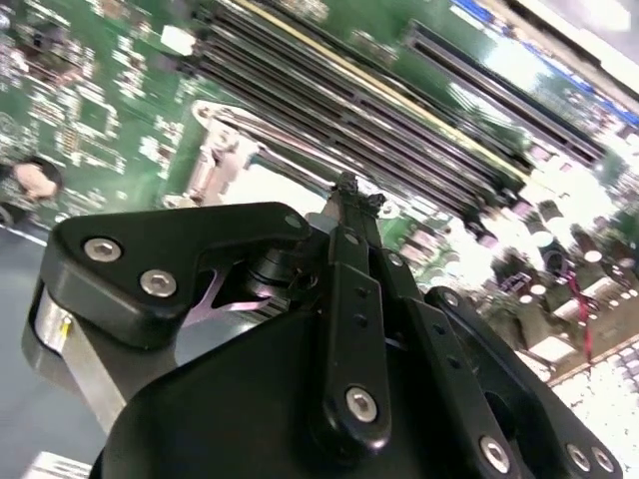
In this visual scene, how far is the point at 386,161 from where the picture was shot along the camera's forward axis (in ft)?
0.564

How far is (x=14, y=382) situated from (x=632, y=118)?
0.907ft

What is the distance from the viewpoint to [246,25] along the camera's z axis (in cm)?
14.4

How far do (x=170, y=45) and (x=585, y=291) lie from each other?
208mm

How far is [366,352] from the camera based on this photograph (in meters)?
0.074

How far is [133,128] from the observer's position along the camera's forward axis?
7.13 inches

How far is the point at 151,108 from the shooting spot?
0.570 ft

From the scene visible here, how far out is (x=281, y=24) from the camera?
0.144 meters

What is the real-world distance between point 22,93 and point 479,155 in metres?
0.204

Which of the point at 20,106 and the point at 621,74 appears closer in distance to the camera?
the point at 621,74

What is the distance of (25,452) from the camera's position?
0.527ft

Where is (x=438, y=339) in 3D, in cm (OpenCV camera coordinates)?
(2.7, 2.3, 8.7)

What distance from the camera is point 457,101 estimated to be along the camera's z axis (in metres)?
0.155

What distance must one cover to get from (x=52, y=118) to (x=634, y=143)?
0.828ft

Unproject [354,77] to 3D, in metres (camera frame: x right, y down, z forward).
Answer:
(0.014, -0.061, 0.152)

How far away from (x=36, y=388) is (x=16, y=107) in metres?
0.130

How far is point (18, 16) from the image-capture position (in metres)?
0.157

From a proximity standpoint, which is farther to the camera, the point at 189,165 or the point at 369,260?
the point at 189,165

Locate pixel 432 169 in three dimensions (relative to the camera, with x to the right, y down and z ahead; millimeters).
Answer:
(50, -29, 171)

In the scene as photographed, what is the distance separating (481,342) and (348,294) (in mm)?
43

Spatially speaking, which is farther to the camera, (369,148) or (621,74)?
(369,148)

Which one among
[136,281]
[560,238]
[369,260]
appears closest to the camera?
[136,281]

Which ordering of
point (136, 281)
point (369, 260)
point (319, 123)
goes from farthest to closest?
point (319, 123)
point (369, 260)
point (136, 281)
